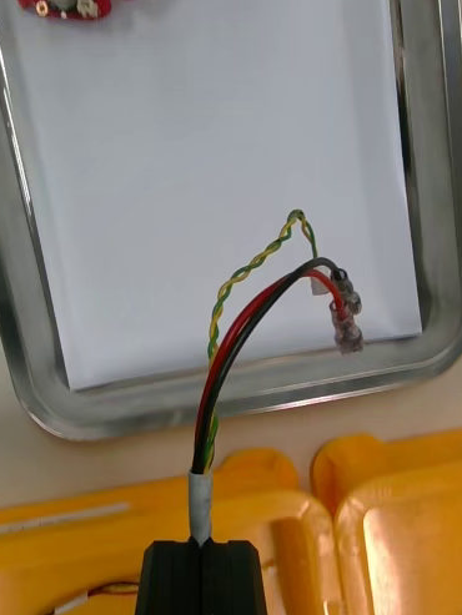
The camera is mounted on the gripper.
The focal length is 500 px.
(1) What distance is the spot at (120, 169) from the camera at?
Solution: 10.7 inches.
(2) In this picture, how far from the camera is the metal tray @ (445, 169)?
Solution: 10.4 inches.
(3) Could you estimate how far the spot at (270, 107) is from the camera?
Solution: 10.8 inches.
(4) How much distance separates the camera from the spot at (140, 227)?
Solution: 10.9 inches.
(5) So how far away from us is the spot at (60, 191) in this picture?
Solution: 10.6 inches.
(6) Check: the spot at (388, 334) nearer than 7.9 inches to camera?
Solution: No.
